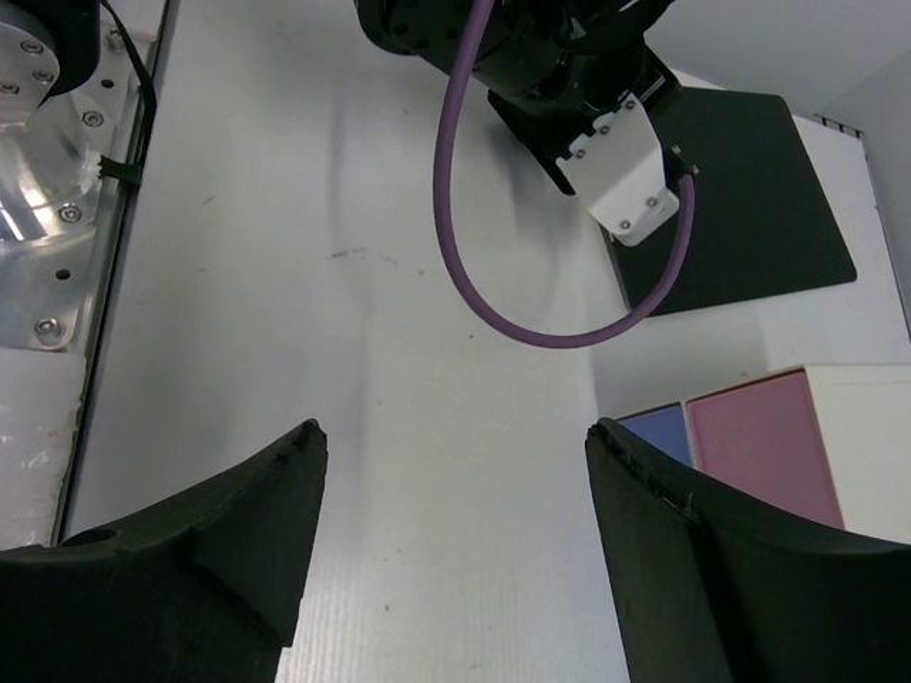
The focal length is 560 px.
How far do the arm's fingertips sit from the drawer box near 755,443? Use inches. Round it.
I estimate 8 inches.
